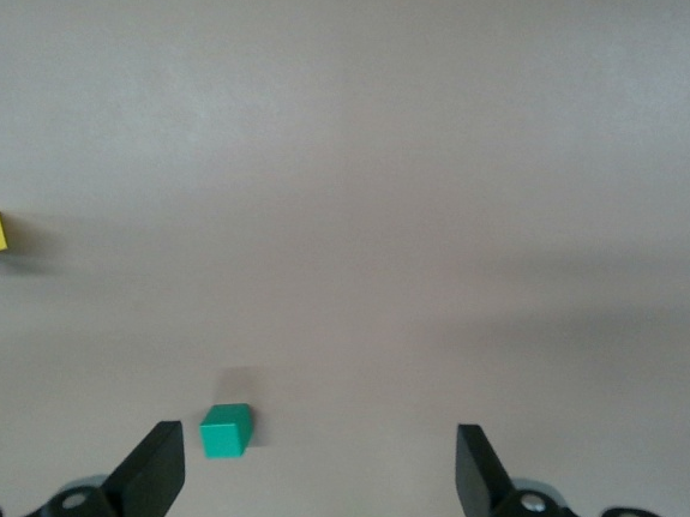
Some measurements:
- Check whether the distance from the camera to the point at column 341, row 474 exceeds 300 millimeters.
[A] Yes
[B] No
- A
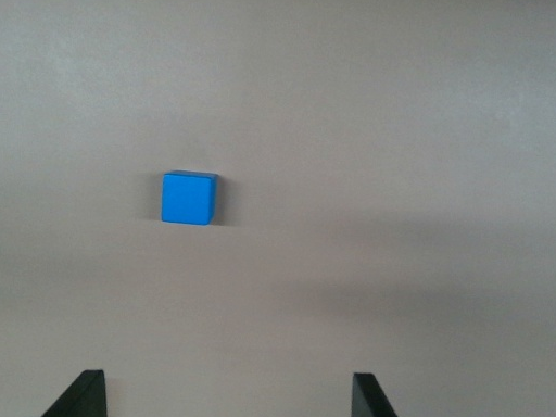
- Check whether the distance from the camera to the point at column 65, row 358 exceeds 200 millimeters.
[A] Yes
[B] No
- A
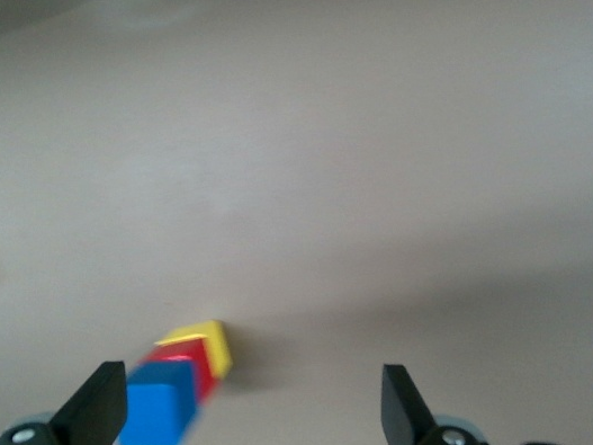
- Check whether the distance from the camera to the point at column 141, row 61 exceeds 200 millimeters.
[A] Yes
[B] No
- A
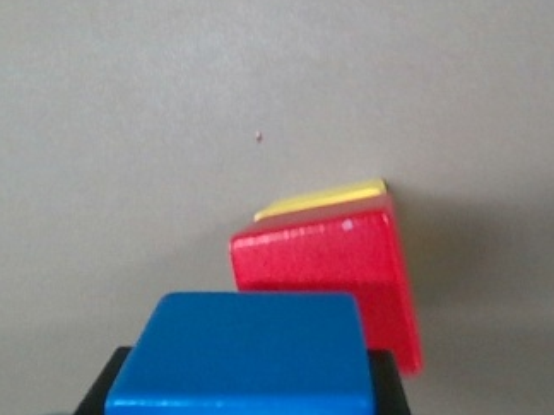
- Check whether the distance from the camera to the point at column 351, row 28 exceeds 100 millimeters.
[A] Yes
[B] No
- A
